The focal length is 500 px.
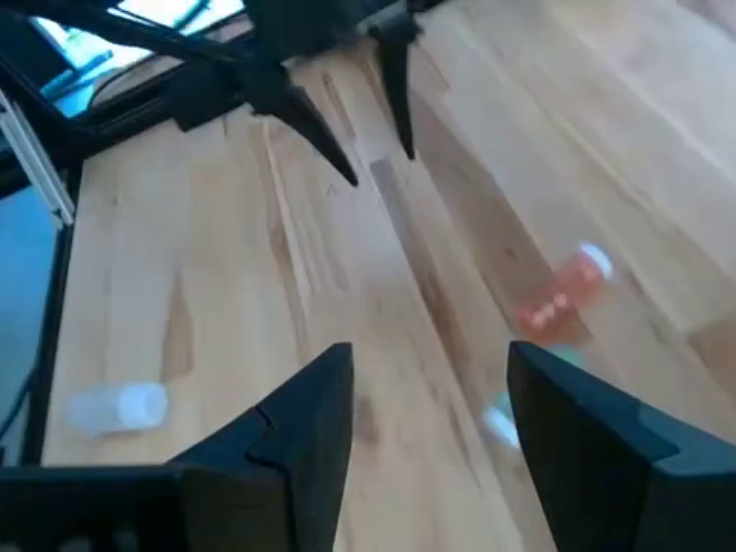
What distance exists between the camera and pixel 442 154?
0.42 metres

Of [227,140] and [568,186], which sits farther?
[227,140]

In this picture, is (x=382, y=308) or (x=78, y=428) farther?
(x=78, y=428)

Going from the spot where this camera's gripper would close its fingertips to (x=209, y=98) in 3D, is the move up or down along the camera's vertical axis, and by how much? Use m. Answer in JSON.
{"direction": "up", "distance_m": 0.120}

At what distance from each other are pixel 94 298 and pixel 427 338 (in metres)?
0.32

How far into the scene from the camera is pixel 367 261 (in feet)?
1.26

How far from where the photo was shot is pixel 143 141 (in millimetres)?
592

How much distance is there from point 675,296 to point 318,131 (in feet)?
0.79

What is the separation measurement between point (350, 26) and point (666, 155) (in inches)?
9.46

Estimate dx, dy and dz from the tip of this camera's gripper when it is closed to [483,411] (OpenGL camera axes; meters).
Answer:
(0.053, -0.062, -0.184)

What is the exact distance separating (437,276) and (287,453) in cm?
30.1

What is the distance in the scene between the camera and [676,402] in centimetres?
26.0

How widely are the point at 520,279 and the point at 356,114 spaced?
0.25 meters

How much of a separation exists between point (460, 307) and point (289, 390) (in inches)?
10.46

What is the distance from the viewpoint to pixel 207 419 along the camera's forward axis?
0.35 meters

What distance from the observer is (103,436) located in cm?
37.7

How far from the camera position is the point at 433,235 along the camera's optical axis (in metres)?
0.38

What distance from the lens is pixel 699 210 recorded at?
315mm

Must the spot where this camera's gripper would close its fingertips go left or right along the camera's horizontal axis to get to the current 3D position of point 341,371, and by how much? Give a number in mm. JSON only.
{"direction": "left", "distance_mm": 21}

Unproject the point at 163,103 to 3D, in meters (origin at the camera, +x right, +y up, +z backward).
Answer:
(-0.240, 0.203, -0.594)

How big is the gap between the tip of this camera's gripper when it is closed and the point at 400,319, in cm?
23.8

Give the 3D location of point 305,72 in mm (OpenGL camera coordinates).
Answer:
(-69, 228, -560)

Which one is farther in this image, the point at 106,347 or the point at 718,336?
the point at 106,347

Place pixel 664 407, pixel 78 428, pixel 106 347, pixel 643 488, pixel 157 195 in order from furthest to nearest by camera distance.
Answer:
pixel 157 195, pixel 106 347, pixel 78 428, pixel 664 407, pixel 643 488

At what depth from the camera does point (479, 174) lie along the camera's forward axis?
39.5 centimetres

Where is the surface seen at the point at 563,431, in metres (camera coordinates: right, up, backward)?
(0.031, -0.025, -0.077)

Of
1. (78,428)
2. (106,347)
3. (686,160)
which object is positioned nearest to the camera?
(686,160)
